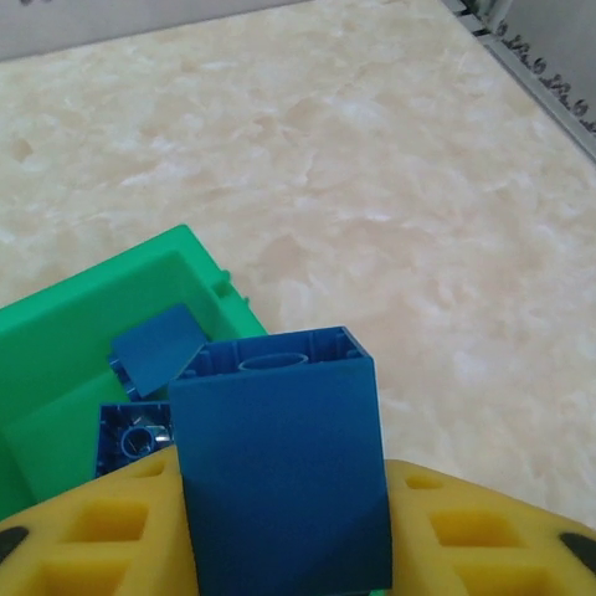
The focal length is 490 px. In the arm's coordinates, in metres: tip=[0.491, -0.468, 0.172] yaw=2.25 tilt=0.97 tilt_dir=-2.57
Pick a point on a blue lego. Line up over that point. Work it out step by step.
Blue lego: pixel (279, 458)
Where the gripper would land: (293, 480)
Offset right in the picture ≈ -0.006 m
Offset up in the picture ≈ -0.001 m
Picture right, in the arm's axes = (cos(yaw), sin(yaw)) = (cos(2.25), sin(2.25)) = (-0.628, 0.778)
Picture up, in the arm's axes = (-sin(yaw), cos(yaw)) = (-0.778, -0.628)
Move = offset right * picture right + offset up * picture up = -0.006 * (-0.628, 0.778) + (-0.001) * (-0.778, -0.628) = (0.005, -0.004) m
New position = tip + move = (0.491, -0.468) + (0.005, -0.004) = (0.496, -0.472) m
Distance to move = sqrt(0.005^2 + (-0.004)^2) = 0.006 m
Lined up before moving (within 0.02 m)? 0.006 < 0.02, so yes
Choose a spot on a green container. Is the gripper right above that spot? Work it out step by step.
Green container: pixel (19, 373)
Where the gripper would land: (293, 480)
Offset right in the picture ≈ -0.095 m
Offset up in the picture ≈ 0.052 m
Picture right, in the arm's axes = (cos(yaw), sin(yaw)) = (cos(2.25), sin(2.25)) = (-0.628, 0.778)
Picture up, in the arm's axes = (-sin(yaw), cos(yaw)) = (-0.778, -0.628)
Move = offset right * picture right + offset up * picture up = -0.095 * (-0.628, 0.778) + 0.052 * (-0.778, -0.628) = (0.019, -0.107) m
New position = tip + move = (0.491, -0.468) + (0.019, -0.107) = (0.510, -0.575) m
Distance to move = sqrt(0.019^2 + (-0.107)^2) = 0.109 m
Lined up (within 0.02 m)? 0.109 >= 0.02, so no
